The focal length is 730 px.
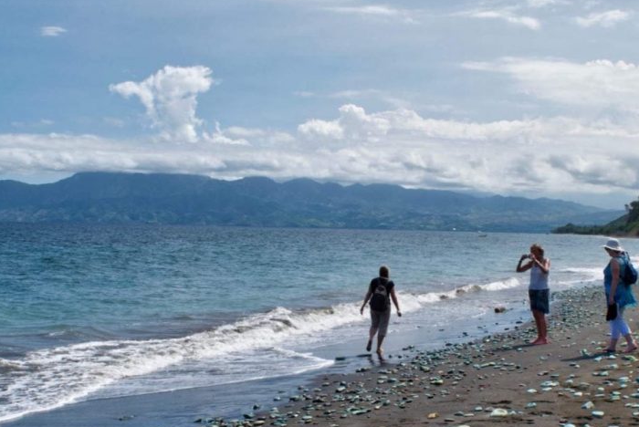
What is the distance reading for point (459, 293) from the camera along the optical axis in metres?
40.2

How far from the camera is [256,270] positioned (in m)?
54.2

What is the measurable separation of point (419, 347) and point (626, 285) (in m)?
7.04

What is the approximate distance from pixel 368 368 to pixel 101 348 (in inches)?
309

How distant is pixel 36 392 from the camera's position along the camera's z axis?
603 inches

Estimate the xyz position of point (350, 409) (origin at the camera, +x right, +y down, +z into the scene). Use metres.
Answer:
(0.55, 3.42, 12.59)

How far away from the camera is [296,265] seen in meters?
60.7

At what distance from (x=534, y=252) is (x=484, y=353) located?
113 inches

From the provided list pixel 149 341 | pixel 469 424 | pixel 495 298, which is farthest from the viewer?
pixel 495 298

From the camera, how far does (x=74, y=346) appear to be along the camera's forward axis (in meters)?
20.9

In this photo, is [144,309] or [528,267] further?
[144,309]

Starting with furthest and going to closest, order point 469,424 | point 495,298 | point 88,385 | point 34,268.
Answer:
point 34,268 > point 495,298 > point 88,385 > point 469,424

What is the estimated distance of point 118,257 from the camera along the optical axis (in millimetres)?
66606

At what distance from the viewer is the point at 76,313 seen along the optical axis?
93.6 feet

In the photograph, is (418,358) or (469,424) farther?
(418,358)

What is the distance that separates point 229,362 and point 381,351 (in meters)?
4.02

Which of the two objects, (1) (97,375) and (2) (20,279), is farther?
(2) (20,279)

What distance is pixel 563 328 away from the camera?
845 inches

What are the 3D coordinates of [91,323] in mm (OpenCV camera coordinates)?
(-7963, 3879, 25890)

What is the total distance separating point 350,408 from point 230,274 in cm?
3776

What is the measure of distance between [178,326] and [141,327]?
1.24 metres

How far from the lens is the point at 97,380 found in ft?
54.2

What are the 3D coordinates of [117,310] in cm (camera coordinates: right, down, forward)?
(-809, 393, 2963)
